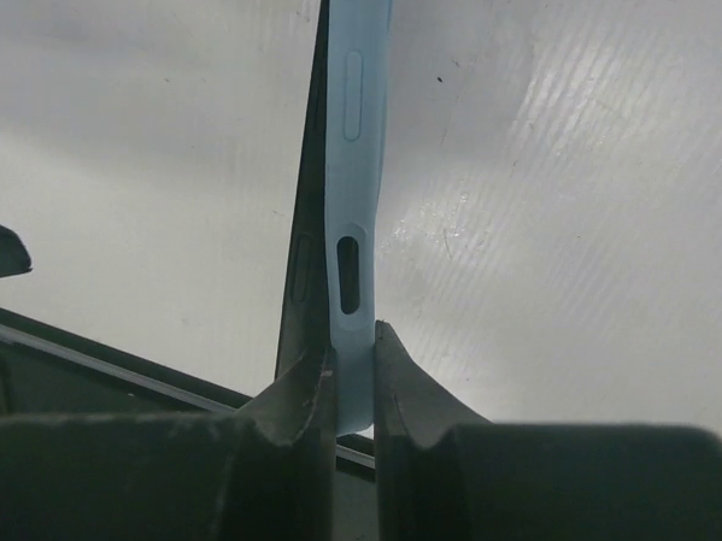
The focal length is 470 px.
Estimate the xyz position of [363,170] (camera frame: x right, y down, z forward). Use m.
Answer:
(0.001, -0.023, 0.107)

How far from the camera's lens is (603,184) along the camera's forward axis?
20.1cm

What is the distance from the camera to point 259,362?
290 mm

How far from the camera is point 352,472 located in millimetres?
318

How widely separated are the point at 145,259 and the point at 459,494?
27.1cm

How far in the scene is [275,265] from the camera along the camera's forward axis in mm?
255

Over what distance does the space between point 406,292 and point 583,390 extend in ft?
0.361

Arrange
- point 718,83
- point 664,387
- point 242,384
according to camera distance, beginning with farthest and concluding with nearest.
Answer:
1. point 242,384
2. point 664,387
3. point 718,83

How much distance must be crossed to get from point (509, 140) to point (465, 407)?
15.0 cm

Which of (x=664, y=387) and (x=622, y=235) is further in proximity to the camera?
(x=664, y=387)

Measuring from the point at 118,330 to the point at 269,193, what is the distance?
15.2cm

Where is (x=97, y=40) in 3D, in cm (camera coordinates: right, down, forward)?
(-12.3, -10.7, 21.8)

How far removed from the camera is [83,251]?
0.279 metres

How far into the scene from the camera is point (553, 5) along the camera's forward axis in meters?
0.176

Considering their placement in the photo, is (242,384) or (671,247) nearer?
(671,247)

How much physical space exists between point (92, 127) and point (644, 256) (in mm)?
275

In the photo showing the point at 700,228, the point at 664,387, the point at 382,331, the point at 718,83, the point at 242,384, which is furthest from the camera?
the point at 242,384

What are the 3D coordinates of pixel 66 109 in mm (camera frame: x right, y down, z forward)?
(-150, -82, 238)

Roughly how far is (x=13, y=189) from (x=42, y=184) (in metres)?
0.022

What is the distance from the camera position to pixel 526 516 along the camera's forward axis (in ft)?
0.098

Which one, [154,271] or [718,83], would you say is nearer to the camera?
[718,83]

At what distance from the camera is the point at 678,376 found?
0.235 m

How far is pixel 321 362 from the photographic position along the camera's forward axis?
0.107m
